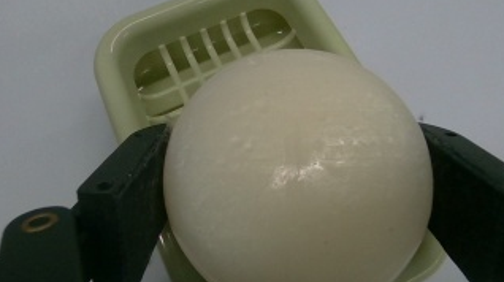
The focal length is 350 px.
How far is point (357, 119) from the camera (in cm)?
7.5
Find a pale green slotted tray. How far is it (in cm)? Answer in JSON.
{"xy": [257, 13], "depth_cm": 14.2}
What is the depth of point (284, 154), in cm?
7.1
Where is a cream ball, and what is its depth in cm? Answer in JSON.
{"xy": [298, 184], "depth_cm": 7.0}
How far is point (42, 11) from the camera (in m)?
0.165
